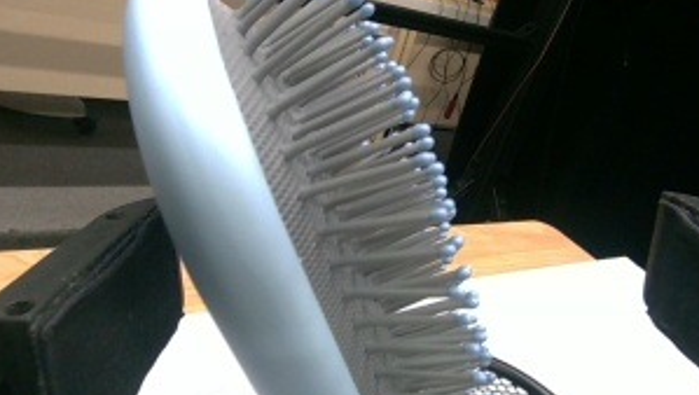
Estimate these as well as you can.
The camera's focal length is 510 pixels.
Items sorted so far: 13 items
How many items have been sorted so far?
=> 13 items
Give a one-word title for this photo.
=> Hairbrush
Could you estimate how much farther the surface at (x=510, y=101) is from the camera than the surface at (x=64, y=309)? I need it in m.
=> 1.25 m
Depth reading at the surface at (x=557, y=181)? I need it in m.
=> 1.47 m
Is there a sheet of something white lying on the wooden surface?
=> Yes, a white sheet is lying on the wooden surface.
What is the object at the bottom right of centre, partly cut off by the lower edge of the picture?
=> It is a black mesh object with a rounded rim, like a mesh cup.
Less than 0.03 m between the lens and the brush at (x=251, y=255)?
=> no
